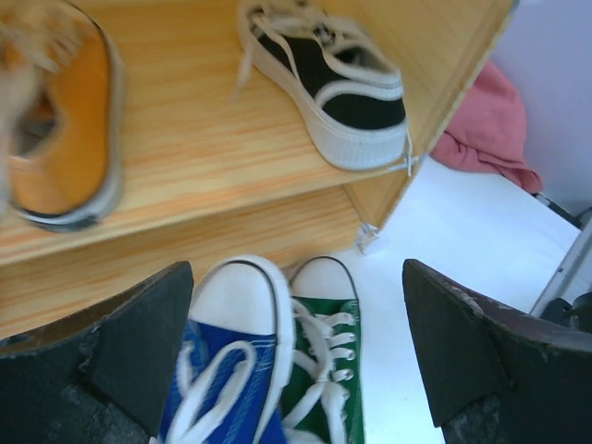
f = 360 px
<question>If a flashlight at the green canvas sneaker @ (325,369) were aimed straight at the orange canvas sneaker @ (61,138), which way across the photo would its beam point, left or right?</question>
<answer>Left.</answer>
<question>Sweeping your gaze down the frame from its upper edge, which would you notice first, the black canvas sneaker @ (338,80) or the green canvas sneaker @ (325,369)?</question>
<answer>The black canvas sneaker.</answer>
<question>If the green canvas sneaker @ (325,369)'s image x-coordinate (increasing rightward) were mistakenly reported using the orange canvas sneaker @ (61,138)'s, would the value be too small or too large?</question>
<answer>Too small.</answer>
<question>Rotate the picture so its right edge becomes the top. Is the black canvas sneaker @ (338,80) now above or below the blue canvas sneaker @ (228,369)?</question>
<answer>Above.</answer>
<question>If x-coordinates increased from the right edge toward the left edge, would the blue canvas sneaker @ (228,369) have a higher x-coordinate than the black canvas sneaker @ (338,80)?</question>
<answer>Yes.</answer>
